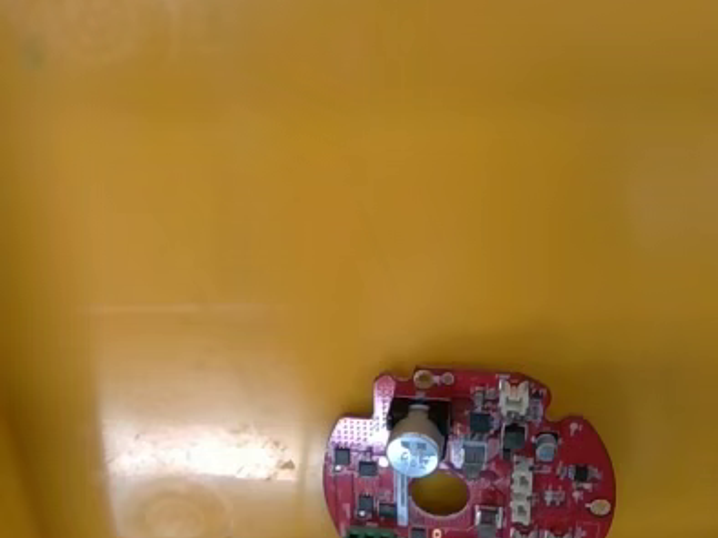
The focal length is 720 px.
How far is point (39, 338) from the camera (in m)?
0.207
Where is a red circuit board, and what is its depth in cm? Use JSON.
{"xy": [569, 507], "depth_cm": 22.4}
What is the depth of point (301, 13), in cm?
17.3
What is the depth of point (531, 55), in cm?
17.9
